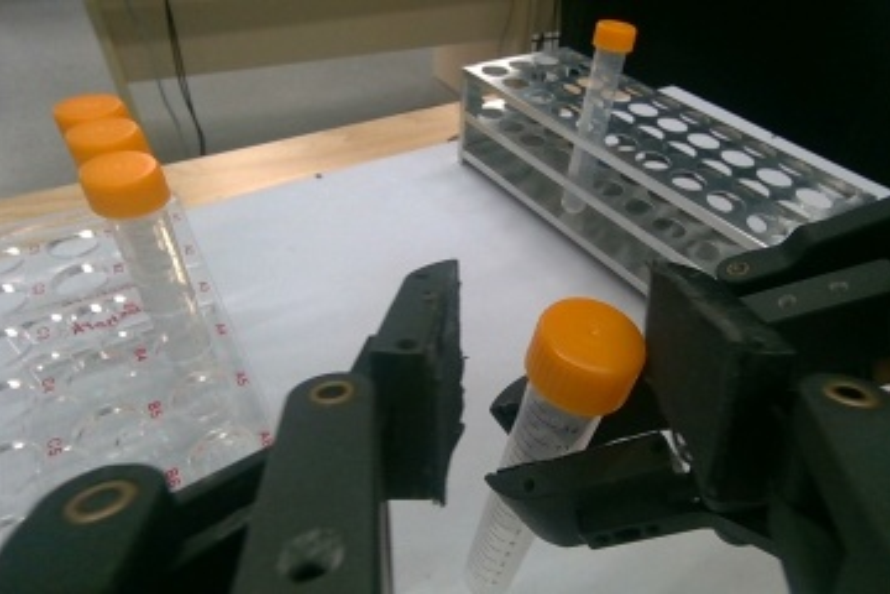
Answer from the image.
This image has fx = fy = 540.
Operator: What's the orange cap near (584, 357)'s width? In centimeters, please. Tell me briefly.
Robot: 1.9 centimetres wide.
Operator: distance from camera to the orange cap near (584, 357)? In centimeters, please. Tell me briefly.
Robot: About 9.4 centimetres from the camera.
